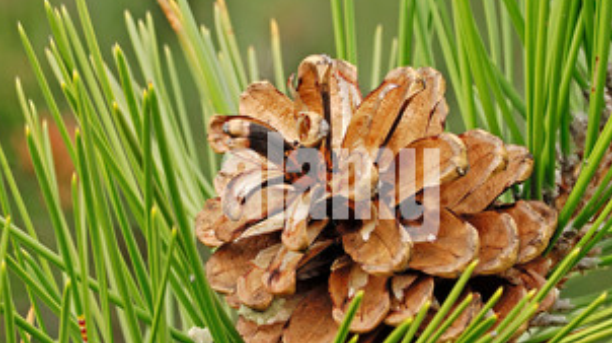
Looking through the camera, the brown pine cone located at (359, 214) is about 249 mm away.
